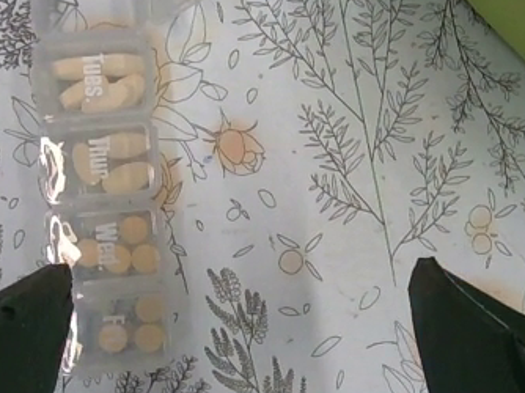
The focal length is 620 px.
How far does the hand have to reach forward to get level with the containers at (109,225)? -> 2.2 in.
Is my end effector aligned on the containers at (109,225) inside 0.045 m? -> No.
